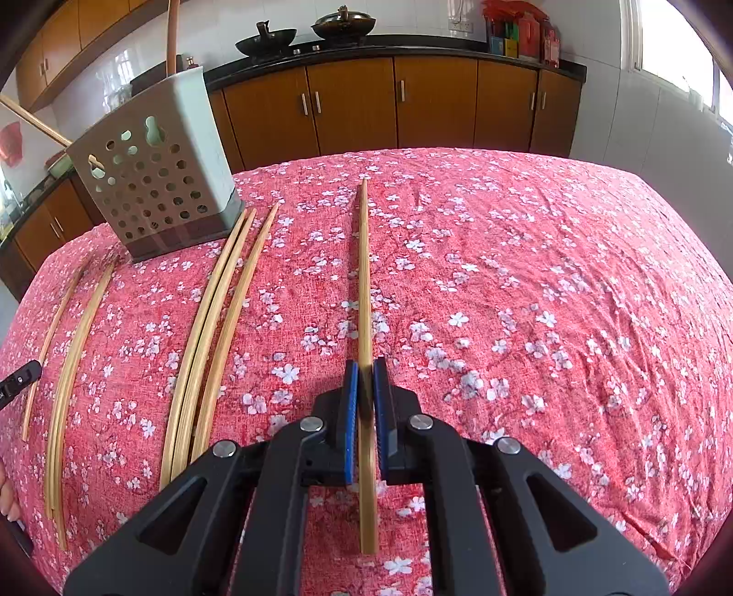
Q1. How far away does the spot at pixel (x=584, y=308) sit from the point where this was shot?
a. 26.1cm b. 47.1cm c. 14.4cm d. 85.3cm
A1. c.

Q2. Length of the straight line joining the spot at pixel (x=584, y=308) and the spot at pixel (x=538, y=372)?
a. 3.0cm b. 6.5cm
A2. b.

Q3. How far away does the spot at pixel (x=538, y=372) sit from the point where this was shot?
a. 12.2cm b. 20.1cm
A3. a.

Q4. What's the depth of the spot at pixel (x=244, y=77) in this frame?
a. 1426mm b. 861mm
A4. b.

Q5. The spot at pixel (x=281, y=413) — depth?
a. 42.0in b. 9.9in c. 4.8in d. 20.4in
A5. c.

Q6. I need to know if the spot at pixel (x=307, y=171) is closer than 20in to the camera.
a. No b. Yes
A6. b.

